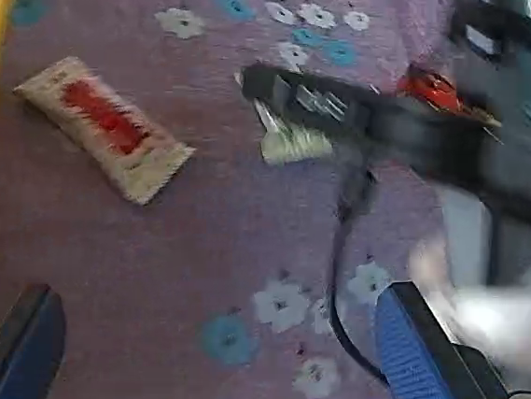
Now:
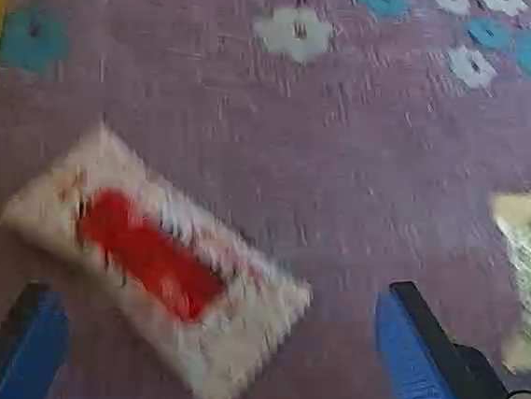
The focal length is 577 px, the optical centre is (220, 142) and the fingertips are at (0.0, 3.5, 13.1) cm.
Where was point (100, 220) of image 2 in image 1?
[76, 93]
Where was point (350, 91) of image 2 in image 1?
[212, 55]
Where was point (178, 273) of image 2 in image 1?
[119, 125]
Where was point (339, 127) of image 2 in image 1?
[206, 73]
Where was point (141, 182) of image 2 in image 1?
[96, 80]
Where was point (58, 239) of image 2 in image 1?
[51, 99]
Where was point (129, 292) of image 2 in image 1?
[91, 130]
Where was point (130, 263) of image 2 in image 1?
[93, 115]
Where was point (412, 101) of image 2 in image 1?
[250, 64]
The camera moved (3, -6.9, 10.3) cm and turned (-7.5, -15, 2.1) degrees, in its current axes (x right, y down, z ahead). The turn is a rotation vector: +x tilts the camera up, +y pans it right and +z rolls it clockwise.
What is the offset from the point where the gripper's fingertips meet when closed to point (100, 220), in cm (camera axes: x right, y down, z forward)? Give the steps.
Same point in image 1: (76, 93)
Lens distortion: small
With the camera's turn undone = (76, 93) rotated by (7.5, 15, -2.1) degrees = (226, 20)
Shift in y = 20 - 220 = -200 px
Pixels from centre = 20 - 142 = -122 px
Depth = (focal length * move down - pixels from centre * move ahead) / shift = (577 * (-6.9) - (-122) * 10.3) / (-200) = (-3981.3 - (-1256.6)) / (-200) = -2724.7 / (-200) = 13.6 cm
Right of the camera = (x - centre x) * depth / focal length = (100 - 220) * 13.6 / 577 = -2.8 cm
Down from the camera = (y - centre y) * depth / focal length = (220 - 142) * 13.6 / 577 = 1.8 cm
Offset = (right, down, depth) - fingertips = (-2.8, 1.8, 13.6) - (0.0, 3.5, 13.1) = (-2.8, -1.7, 0.5) cm
Is that point where the fingertips would close? maybe
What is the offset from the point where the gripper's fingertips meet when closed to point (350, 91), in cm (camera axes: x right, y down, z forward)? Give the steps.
Same point in image 1: (212, 55)
Lens distortion: small
With the camera's turn undone = (212, 55) rotated by (7.5, 15, -2.1) degrees = (363, -31)
Shift in y = -31 - 91 = -122 px
Pixels from centre = -31 - 142 = -173 px
Depth = (focal length * move down - pixels from centre * move ahead) / shift = (577 * (-6.9) - (-173) * 10.3) / (-122) = (-3981.3 - (-1781.9)) / (-122) = -2199.4 / (-122) = 18.0 cm
Right of the camera = (x - centre x) * depth / focal length = (350 - 220) * 18.0 / 577 = 4.1 cm
Down from the camera = (y - centre y) * depth / focal length = (91 - 142) * 18.0 / 577 = -1.6 cm
Offset = (right, down, depth) - fingertips = (4.1, -1.6, 18.0) - (0.0, 3.5, 13.1) = (4.1, -5.1, 4.9) cm
Is that point where the fingertips would close? no
